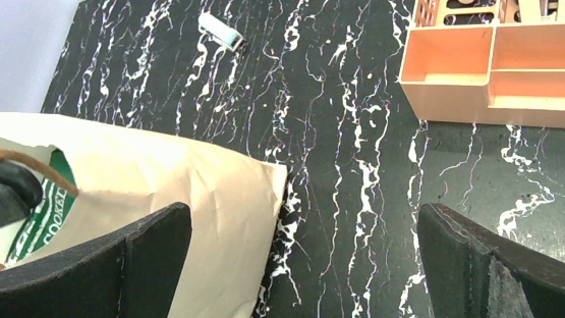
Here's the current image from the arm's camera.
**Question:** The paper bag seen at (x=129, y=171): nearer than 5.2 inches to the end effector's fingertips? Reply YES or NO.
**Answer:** NO.

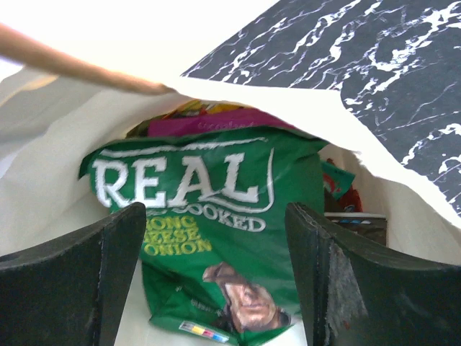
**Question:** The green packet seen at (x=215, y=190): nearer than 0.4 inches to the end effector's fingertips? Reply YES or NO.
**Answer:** NO.

